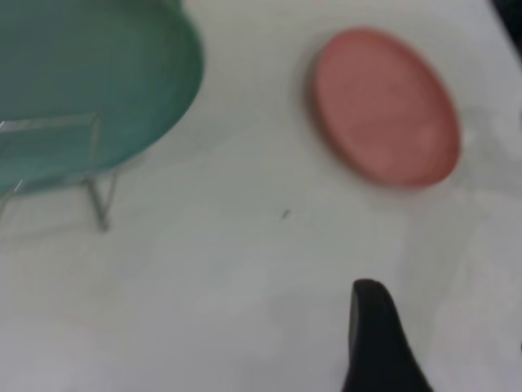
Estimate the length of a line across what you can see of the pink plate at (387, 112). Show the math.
True size ≈ 17.1 cm
Edge pixels: (323, 50), (448, 175)
Size in pixels = √((448 − 323)² + (175 − 50)²) = 177 px
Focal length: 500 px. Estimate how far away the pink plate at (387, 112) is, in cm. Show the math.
Distance = focal length × true size ÷ size in pixels = 500 × 17.1 ÷ 177 = 48.3 cm
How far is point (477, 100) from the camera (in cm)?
58.9
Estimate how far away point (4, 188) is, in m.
0.324
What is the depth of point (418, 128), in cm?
50.8
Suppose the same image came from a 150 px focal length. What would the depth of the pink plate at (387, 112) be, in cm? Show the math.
Distance = focal length × true size ÷ size in pixels = 150 × 17.1 ÷ 177 = 14.5 cm
